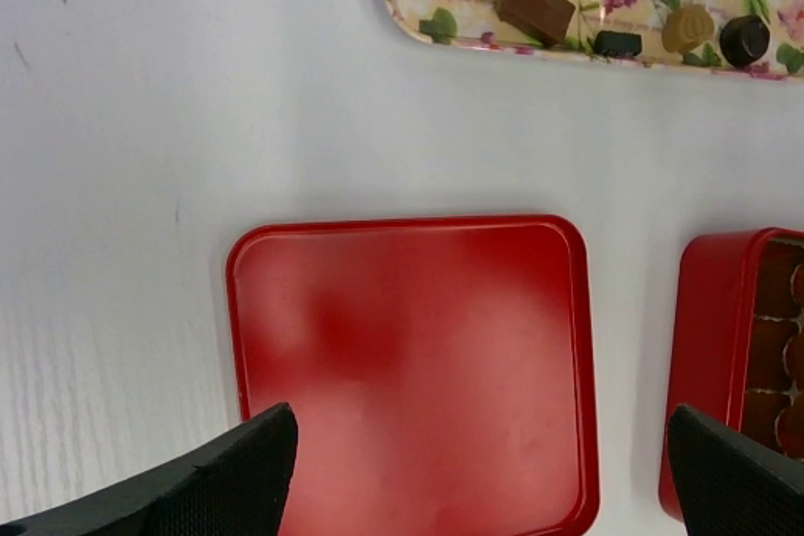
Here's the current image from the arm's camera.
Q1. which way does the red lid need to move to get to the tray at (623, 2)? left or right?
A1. right

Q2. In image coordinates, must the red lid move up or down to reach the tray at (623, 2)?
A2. up

